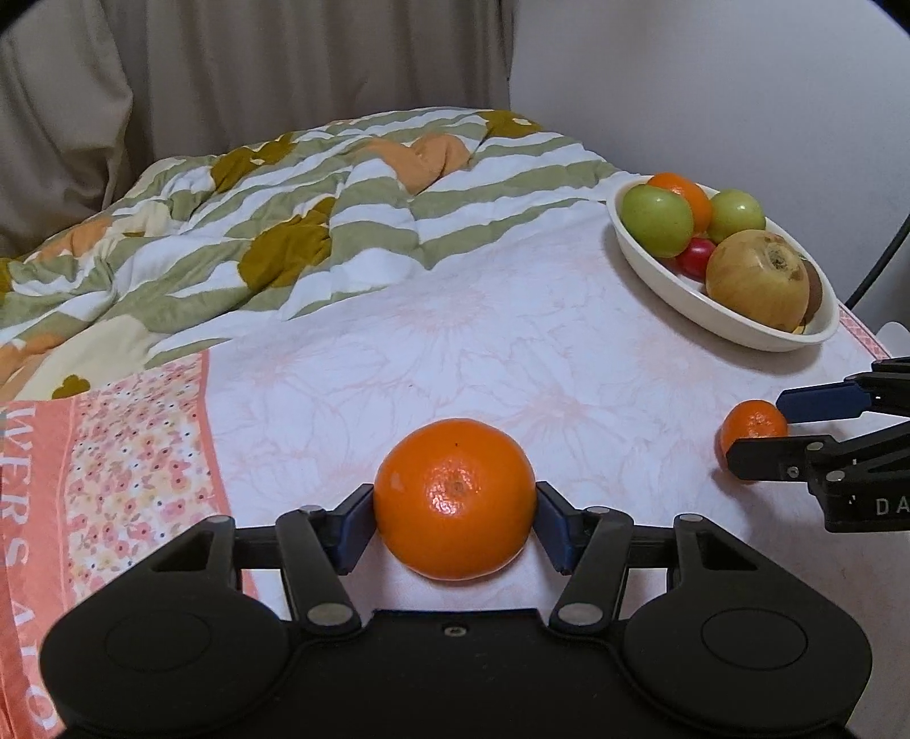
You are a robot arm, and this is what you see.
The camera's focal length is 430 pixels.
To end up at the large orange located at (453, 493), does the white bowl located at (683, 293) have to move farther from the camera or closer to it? closer
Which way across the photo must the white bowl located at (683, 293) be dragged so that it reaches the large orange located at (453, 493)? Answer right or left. left
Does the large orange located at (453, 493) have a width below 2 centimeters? no
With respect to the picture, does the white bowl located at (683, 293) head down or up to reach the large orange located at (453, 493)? down
